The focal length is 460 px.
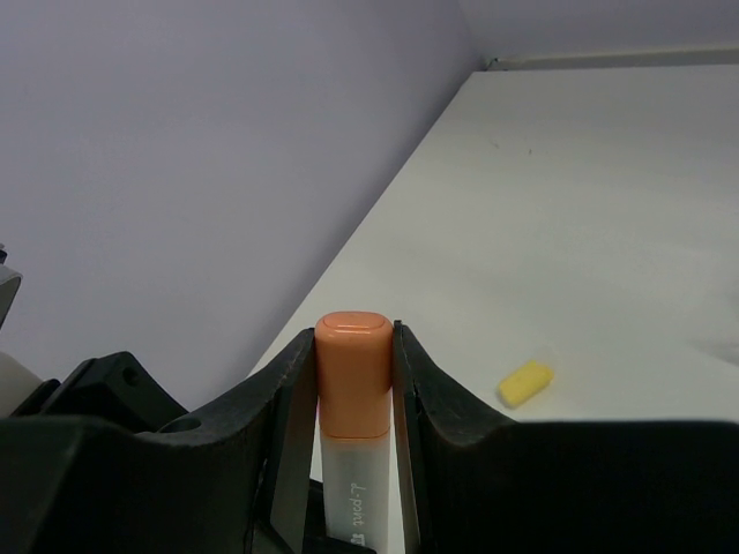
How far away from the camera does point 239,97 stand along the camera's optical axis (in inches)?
20.03

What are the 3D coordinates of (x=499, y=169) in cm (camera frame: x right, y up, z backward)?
(15.2, 13.2, -54.1)

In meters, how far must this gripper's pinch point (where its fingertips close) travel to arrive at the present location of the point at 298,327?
0.454

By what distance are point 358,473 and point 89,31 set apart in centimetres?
46.6

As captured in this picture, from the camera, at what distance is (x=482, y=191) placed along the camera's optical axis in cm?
53.7

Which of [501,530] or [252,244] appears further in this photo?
[252,244]

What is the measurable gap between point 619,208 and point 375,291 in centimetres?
27.0

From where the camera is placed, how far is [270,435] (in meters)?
0.078

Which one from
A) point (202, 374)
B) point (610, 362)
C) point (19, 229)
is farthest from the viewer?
point (202, 374)

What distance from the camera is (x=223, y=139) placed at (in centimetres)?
51.3

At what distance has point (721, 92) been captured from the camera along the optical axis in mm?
429

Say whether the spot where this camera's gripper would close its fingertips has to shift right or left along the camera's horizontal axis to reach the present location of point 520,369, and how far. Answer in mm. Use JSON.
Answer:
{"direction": "right", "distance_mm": 130}

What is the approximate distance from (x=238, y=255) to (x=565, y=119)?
16.60 inches

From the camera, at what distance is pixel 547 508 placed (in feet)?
0.099

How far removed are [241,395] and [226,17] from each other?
1.646 ft

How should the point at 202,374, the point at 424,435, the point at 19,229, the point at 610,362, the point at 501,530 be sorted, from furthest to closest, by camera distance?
the point at 202,374
the point at 19,229
the point at 610,362
the point at 424,435
the point at 501,530

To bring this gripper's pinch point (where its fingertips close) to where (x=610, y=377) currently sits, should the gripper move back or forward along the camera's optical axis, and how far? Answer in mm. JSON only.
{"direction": "forward", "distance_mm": 200}

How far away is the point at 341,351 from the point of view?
132mm

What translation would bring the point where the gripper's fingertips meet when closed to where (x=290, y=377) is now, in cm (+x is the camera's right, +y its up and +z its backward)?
(-1.3, -0.2, 4.8)

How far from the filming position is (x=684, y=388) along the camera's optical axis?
31.9 cm

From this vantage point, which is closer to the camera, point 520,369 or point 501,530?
point 501,530

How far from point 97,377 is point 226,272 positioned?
0.427 metres

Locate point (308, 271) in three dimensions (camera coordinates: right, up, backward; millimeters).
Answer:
(-88, 12, -638)

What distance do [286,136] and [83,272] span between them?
27.2 centimetres

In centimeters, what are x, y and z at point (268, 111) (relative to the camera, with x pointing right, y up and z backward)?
(-12.1, 19.8, -53.3)

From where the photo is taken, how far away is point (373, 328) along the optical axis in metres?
0.133

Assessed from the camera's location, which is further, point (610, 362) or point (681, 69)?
point (681, 69)
